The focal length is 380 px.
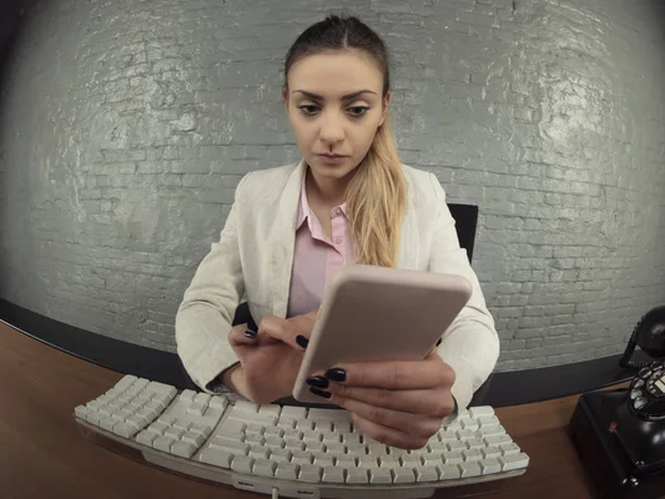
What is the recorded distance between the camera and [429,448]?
40 centimetres

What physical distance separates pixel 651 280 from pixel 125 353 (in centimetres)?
60

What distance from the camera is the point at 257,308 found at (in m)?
0.35

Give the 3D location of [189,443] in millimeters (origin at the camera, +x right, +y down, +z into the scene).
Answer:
(-143, 194, 383)

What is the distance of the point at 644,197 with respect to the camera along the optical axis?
1.32 ft

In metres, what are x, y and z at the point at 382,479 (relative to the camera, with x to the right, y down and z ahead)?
(0.05, 0.23, 0.37)

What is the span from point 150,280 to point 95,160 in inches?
5.1

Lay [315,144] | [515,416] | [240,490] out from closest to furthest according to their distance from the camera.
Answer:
[315,144]
[240,490]
[515,416]

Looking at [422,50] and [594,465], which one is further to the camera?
[594,465]

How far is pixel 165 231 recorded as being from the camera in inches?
14.1

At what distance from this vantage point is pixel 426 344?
0.94ft

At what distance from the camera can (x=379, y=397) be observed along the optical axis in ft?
1.05

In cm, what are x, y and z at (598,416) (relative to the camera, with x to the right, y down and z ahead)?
(33, 20, 45)

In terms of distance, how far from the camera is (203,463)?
380mm

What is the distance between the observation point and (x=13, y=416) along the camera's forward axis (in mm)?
443

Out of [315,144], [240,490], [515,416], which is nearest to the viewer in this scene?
[315,144]

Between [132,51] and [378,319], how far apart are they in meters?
0.33

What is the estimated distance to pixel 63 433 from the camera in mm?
417

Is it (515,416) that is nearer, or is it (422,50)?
(422,50)

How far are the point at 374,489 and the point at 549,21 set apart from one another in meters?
0.48

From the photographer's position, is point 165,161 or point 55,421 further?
point 55,421

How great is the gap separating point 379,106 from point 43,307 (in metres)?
0.44

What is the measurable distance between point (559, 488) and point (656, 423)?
0.14m
